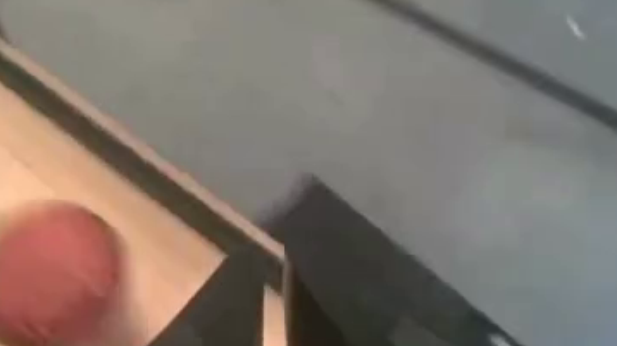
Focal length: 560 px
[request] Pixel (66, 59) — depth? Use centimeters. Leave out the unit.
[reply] 159.6
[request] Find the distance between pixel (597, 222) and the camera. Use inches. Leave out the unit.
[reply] 61.6
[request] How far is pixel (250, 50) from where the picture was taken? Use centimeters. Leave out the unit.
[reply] 170.0
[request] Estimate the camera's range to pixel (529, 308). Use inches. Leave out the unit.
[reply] 55.8
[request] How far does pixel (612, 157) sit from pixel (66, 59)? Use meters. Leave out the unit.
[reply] 1.581
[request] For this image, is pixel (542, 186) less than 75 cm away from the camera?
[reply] no
